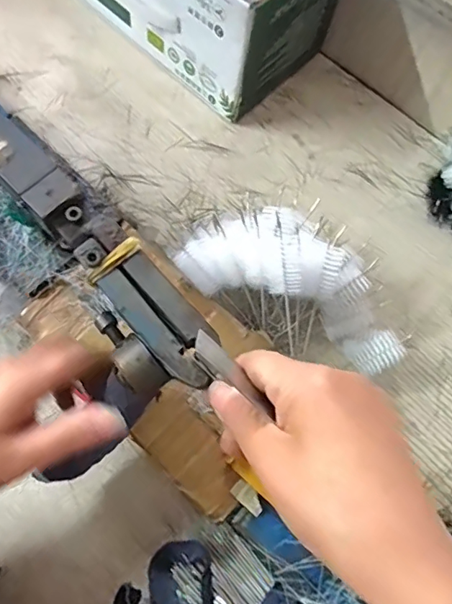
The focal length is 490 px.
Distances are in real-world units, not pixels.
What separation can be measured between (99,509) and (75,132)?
35.6cm

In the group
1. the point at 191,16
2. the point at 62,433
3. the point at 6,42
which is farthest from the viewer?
the point at 6,42

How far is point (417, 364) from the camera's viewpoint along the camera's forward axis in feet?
1.458

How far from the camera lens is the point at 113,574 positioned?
376mm

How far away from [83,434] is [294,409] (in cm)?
12.9

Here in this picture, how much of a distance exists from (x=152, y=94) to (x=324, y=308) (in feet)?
0.955

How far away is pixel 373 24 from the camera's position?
48.5 cm

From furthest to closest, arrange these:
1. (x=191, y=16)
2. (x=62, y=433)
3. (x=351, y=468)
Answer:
(x=191, y=16) → (x=62, y=433) → (x=351, y=468)

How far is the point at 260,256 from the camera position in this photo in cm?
37.0

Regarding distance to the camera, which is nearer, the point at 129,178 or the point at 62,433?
the point at 62,433

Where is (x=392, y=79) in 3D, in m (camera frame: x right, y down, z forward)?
(0.177, -0.237, 0.516)

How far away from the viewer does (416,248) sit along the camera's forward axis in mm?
473

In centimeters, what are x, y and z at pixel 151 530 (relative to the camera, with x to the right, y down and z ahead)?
(-5.8, 17.3, 38.5)

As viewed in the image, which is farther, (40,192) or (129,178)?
(129,178)

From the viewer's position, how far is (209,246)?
1.243 feet

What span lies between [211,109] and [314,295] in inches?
9.69

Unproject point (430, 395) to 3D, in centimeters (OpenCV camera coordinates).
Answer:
(17.3, 7.8, 43.8)

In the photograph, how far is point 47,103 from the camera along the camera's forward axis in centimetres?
49.7

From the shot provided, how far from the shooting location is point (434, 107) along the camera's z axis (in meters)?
0.503

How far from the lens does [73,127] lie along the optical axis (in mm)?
491

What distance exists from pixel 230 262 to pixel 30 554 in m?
0.264

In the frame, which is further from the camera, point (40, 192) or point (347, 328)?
point (347, 328)

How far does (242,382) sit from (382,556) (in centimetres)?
9.5
